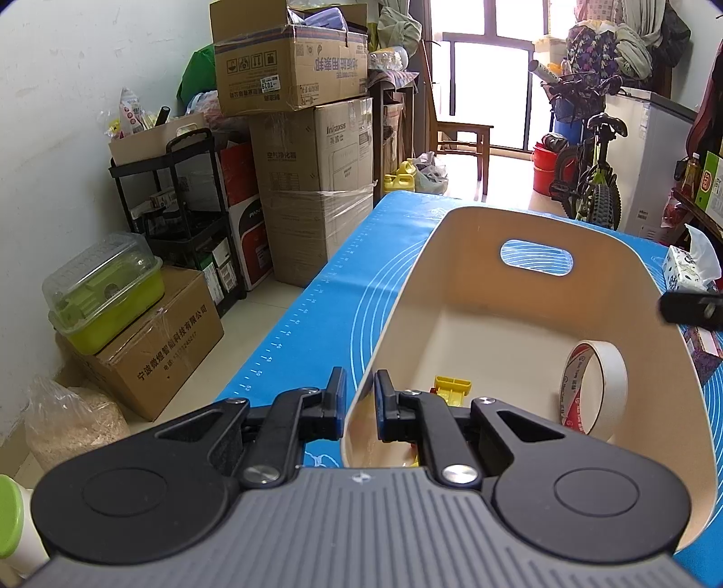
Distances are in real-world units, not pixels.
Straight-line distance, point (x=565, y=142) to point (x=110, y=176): 2.296 metres.
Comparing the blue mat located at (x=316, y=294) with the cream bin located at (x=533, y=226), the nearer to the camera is the cream bin.
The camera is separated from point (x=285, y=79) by 0.681 metres.
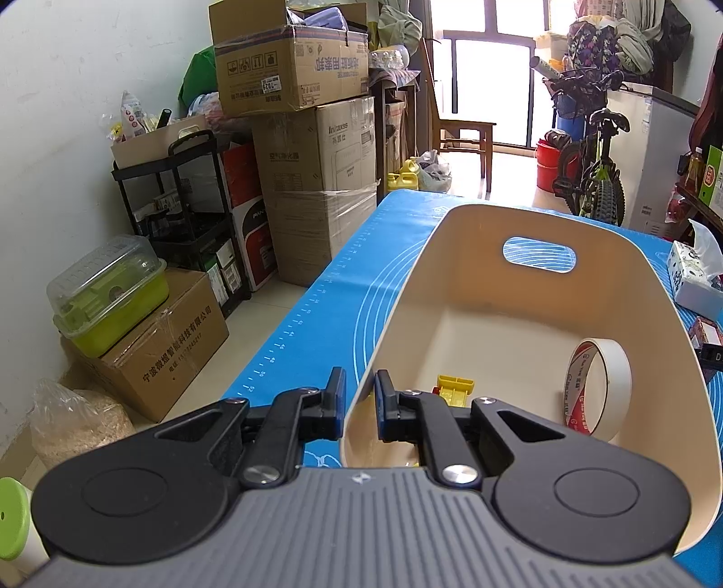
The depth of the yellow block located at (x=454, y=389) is 0.236 metres.
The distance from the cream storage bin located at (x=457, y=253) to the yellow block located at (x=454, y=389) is 0.145 metres.
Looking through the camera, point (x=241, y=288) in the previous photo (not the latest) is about 1.117 metres away.
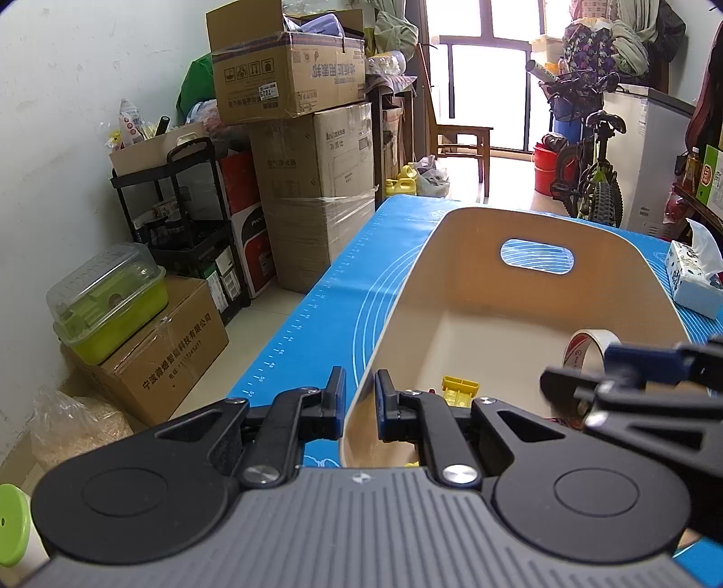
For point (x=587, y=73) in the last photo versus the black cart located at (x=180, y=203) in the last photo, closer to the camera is the black cart located at (x=180, y=203) in the last photo.
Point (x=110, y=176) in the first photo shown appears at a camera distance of 0.816 metres.
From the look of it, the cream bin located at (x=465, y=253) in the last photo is 0.332 metres from the camera.
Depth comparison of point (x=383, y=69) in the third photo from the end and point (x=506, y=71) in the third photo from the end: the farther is point (x=506, y=71) in the third photo from the end.
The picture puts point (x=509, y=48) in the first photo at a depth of 2.165 metres.
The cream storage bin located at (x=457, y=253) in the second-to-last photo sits 0.326 metres from the camera.
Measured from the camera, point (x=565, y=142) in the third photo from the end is 1.659 metres away.
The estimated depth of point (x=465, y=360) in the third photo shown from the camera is 0.306 metres.
